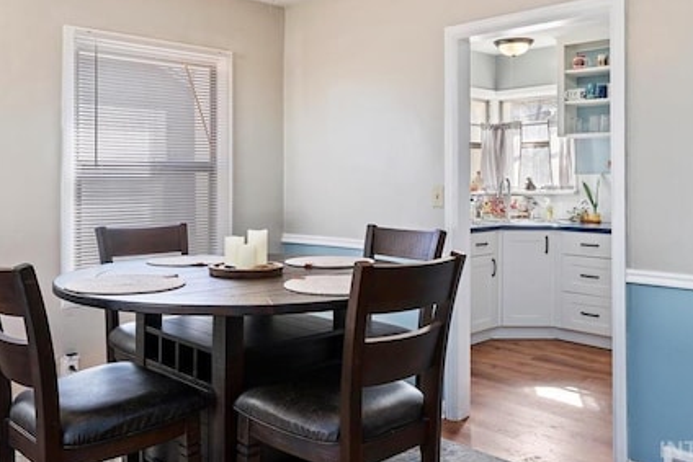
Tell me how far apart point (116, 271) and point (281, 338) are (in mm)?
662

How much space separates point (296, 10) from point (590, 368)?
304cm

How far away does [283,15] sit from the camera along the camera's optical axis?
4.19m

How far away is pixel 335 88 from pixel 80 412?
2658mm

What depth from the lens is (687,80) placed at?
8.12ft

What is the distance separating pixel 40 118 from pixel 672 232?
9.74ft

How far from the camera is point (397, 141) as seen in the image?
11.7 feet

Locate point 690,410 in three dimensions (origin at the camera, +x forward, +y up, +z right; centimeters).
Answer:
(254, -70, 134)

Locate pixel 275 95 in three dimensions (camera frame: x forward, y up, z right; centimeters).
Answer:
(420, 91, -48)

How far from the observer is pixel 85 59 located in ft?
10.8

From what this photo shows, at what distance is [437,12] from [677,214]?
159 centimetres

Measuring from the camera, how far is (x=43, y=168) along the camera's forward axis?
3.19 meters

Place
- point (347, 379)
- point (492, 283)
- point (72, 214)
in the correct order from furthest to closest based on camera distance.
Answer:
point (492, 283) → point (72, 214) → point (347, 379)

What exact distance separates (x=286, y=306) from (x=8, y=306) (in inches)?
27.9

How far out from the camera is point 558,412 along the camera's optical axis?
3.45m

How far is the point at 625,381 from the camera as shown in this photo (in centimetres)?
272

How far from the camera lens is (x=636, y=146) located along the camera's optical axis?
8.63 feet

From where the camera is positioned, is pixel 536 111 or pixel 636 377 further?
pixel 536 111

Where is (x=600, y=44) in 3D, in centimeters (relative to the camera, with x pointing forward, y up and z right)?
(516, 153, 208)

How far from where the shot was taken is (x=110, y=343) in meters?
2.54

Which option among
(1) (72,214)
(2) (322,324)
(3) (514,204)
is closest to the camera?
(2) (322,324)

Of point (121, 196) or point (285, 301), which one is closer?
point (285, 301)

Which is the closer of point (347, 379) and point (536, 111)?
point (347, 379)
